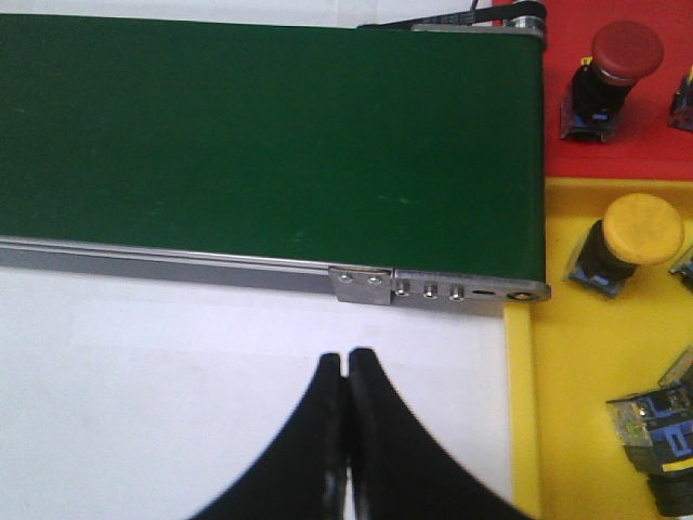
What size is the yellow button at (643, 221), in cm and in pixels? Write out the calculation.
Actual size ≈ 3.7 cm
Endpoints: (643, 193), (643, 264)
Size in pixels = 264 - 193 = 71 px
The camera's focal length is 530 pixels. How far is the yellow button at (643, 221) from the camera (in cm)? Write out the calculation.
Depth = focal length · actual size / size in pixels = 530 · 3.7 / 71 = 27.6 cm
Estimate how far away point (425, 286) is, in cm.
27.6
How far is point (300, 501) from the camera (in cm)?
6.4
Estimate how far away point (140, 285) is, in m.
0.354
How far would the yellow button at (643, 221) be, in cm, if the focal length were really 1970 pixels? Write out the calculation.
Depth = focal length · actual size / size in pixels = 1970 · 3.7 / 71 = 102.7 cm
